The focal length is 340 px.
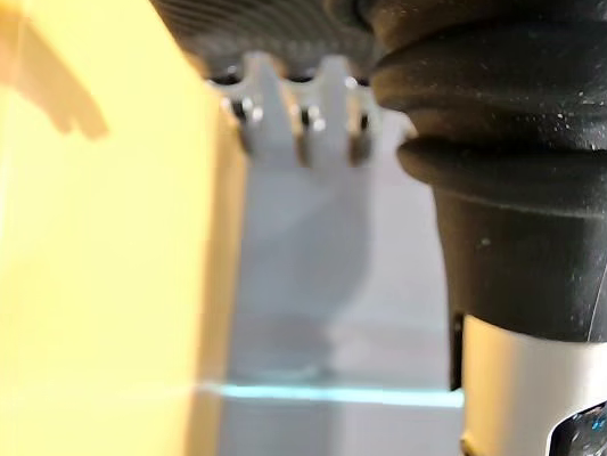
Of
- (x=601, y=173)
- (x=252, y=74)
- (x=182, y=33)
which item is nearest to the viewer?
(x=601, y=173)

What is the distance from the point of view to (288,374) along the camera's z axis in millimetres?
616

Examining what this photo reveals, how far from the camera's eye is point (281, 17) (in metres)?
0.090

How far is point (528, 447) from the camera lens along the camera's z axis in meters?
0.061

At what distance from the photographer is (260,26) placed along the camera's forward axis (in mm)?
96

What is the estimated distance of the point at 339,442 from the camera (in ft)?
2.055

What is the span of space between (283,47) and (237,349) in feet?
1.878

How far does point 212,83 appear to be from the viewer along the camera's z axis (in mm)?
127

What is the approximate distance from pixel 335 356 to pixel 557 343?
0.612 m

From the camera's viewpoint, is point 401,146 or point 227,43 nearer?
point 401,146

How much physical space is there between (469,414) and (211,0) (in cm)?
10.7

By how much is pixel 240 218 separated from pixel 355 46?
51.2 cm

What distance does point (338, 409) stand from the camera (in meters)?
0.625

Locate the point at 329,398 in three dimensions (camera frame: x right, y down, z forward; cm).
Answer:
(4.8, 31.0, 62.3)

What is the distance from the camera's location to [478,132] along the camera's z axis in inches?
2.11

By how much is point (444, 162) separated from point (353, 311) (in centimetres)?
60.0

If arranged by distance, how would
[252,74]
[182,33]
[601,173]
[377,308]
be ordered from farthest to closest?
[377,308] > [252,74] > [182,33] > [601,173]

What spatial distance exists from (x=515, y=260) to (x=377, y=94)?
4.0cm

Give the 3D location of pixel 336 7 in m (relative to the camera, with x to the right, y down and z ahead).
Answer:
(0.007, -0.043, 0.068)

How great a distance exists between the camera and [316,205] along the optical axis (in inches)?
24.23

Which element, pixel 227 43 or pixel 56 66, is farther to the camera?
pixel 56 66

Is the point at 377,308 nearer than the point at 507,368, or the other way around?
the point at 507,368

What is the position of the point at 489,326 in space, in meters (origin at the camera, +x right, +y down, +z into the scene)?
(0.033, 0.017, 0.060)
